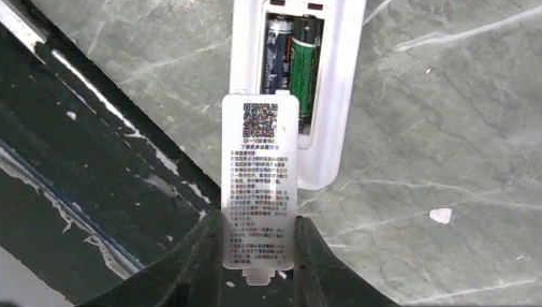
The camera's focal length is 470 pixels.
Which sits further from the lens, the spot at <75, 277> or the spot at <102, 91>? the spot at <75, 277>
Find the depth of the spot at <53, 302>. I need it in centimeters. 27.3 cm
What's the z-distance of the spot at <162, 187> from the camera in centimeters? 23.2 cm
